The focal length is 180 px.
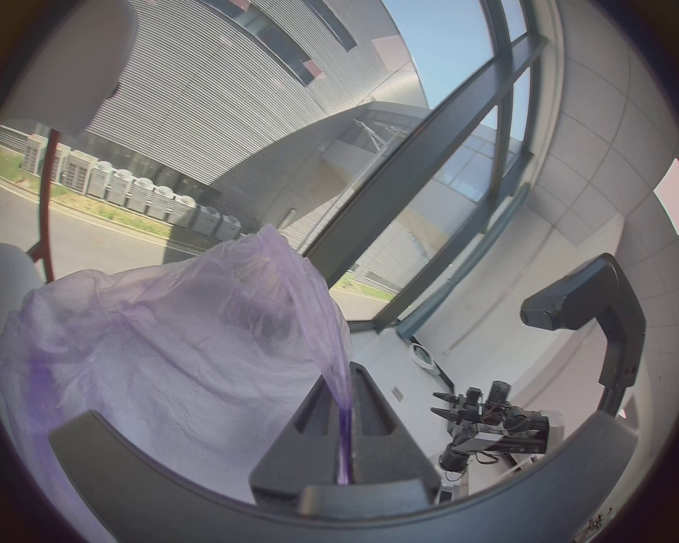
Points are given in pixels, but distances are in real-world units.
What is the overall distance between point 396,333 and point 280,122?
2666 millimetres

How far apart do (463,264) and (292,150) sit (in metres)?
2.616

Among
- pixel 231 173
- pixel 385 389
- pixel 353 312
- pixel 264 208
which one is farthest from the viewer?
pixel 353 312

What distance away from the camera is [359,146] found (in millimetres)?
544

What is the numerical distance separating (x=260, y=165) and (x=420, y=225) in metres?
1.105

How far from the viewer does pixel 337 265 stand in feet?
2.165

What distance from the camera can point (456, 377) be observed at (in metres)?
2.228

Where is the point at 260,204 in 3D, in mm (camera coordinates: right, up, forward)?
(-238, 202, 510)

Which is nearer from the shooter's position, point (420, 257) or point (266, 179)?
point (266, 179)

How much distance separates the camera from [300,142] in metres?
0.441

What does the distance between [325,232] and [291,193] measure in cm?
21.8

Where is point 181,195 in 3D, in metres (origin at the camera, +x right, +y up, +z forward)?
(-0.399, 0.193, 0.353)

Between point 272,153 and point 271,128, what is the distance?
2.67 inches

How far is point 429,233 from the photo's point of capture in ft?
4.527

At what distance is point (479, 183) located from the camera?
4.130 feet

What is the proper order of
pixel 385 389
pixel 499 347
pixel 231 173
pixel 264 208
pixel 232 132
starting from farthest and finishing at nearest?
pixel 499 347, pixel 385 389, pixel 264 208, pixel 231 173, pixel 232 132

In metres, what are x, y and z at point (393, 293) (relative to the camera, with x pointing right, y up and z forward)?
(0.549, -0.222, 1.858)

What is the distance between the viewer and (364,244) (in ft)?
2.125

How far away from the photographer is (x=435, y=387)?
6.279 ft

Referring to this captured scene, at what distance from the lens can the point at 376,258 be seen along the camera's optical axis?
118.2 cm

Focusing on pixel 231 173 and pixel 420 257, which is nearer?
pixel 231 173

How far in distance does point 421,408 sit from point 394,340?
0.981 m
